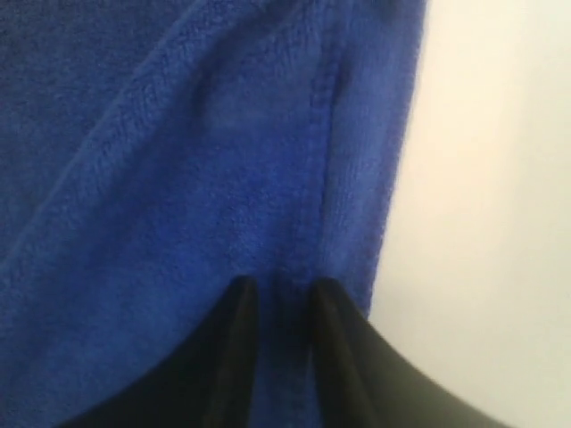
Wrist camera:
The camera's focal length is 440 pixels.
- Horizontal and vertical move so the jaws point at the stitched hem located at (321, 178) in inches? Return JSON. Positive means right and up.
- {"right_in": 0.4, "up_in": 1.3}
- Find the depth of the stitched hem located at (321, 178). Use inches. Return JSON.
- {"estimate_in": 4.8}
